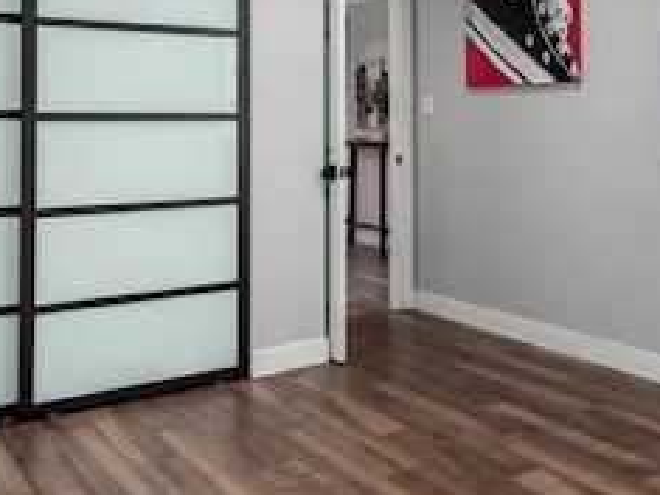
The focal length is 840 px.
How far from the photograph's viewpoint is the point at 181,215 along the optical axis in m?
4.34

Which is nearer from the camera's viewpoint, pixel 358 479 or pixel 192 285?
pixel 358 479

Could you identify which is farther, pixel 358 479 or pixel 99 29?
pixel 99 29

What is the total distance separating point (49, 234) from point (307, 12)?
1.66 meters

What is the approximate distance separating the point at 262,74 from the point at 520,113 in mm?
1509

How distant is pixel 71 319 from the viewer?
13.6ft

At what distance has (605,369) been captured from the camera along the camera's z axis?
14.1 ft

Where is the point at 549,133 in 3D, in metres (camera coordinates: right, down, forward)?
(1.25, -0.65, 4.59)

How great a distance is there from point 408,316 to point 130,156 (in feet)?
7.48

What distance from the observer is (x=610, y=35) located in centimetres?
410

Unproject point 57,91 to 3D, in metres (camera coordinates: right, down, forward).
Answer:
(-1.18, -0.72, 4.01)

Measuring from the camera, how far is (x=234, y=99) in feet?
14.4

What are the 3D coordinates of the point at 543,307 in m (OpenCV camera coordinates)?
(1.24, 0.34, 4.76)

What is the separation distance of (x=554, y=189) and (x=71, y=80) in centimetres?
251

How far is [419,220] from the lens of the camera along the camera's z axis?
228 inches

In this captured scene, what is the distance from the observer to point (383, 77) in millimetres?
8037

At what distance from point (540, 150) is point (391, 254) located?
5.21 feet

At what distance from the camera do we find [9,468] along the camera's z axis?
3554 millimetres

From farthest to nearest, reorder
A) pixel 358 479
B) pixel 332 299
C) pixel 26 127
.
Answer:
pixel 332 299, pixel 26 127, pixel 358 479

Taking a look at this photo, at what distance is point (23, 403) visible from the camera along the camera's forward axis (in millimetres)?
4076

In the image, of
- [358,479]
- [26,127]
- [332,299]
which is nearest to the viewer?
[358,479]

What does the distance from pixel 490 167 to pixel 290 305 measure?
148 centimetres
